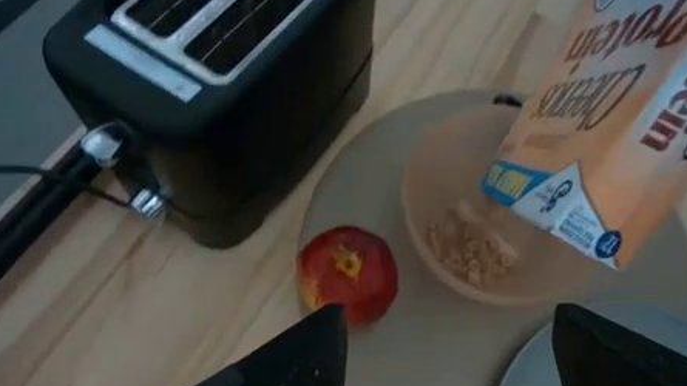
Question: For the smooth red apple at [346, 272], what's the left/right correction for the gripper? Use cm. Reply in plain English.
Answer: I'd say 5.7 centimetres to the left.

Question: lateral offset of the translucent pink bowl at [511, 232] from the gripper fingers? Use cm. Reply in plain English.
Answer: 7.2 centimetres to the right, roughly.

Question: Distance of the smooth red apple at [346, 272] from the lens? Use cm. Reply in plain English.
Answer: Approximately 34.2 centimetres.

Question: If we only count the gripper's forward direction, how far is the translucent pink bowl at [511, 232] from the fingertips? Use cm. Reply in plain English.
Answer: 31.1 centimetres from the fingertips.

